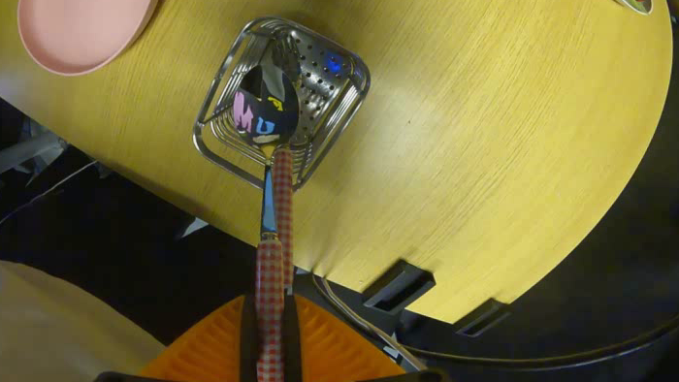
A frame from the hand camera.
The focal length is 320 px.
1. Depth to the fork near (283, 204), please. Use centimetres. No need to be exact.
15 centimetres
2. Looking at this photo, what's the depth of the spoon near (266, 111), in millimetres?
155 millimetres
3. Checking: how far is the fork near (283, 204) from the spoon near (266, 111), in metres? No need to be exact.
0.06 metres
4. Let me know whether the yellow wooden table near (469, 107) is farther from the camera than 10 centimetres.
Yes
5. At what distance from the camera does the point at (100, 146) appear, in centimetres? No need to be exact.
28 centimetres
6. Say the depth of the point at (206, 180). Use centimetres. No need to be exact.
30 centimetres
